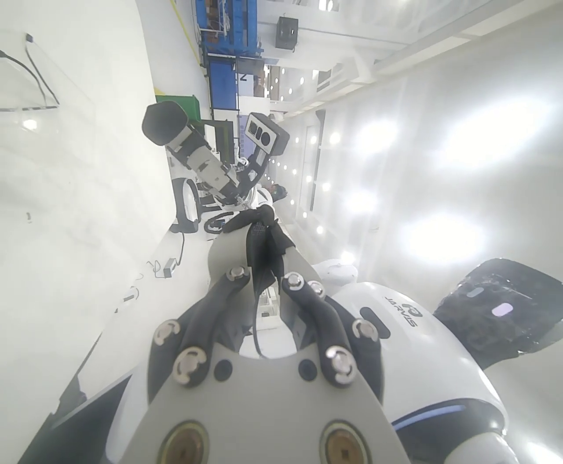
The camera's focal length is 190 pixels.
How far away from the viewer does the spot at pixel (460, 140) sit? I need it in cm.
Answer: 365.9 centimetres
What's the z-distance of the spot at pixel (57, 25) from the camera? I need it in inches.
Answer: 10.5 inches
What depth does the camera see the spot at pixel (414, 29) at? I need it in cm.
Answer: 410.2 centimetres
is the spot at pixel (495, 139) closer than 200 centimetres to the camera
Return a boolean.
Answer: False
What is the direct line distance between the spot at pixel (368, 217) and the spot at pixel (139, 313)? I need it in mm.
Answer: 5165 millimetres
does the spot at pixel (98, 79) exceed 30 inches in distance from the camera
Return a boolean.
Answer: False
